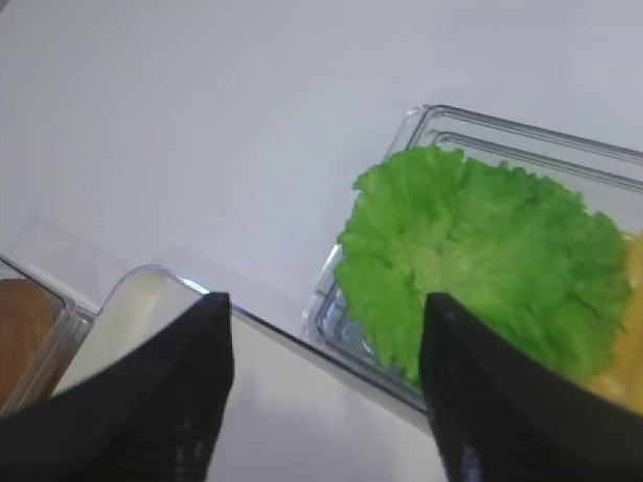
<question>The spot at (3, 248) — depth?
[1] 2211 mm [2] 456 mm [3] 1306 mm [4] 772 mm</question>
<answer>2</answer>
<question>Which lies at a shorter distance from the camera: the spot at (204, 191) or the spot at (116, 14)?
[1] the spot at (204, 191) [2] the spot at (116, 14)</question>
<answer>1</answer>
<question>Note to self: check how much farther the spot at (171, 288) is from the camera than the spot at (395, 267).
[1] 113 mm [2] 216 mm</question>
<answer>1</answer>
<question>What's the depth to the spot at (220, 411)?
[1] 113 mm [2] 227 mm</question>
<answer>1</answer>
<question>Tell me how far into the scene the spot at (312, 380) sits, measured from the camera.
[1] 468 mm [2] 296 mm</question>
<answer>2</answer>
<question>How long would a straight line from the spot at (395, 267) to the spot at (220, 411) be?
[1] 145 mm [2] 74 mm</question>
<answer>1</answer>
